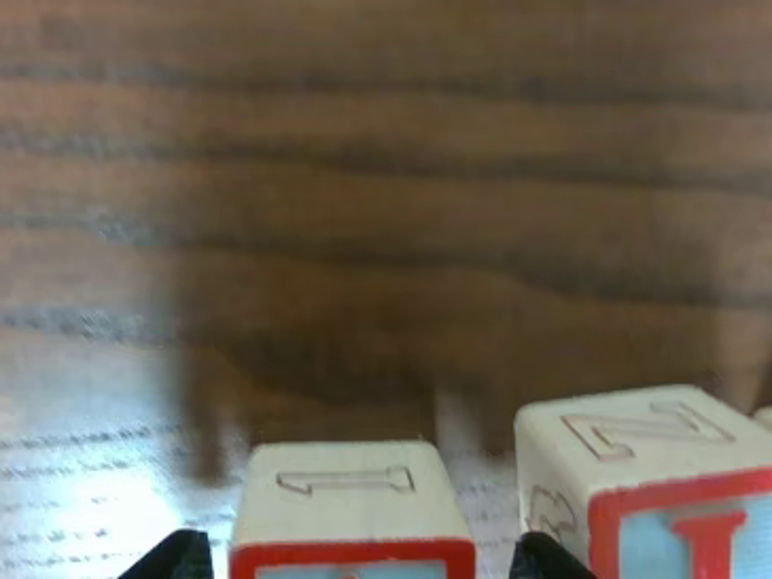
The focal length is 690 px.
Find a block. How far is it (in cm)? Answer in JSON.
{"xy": [353, 541], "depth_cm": 8.1}
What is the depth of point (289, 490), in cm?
9.3
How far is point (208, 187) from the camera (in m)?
0.100
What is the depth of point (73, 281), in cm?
10.2
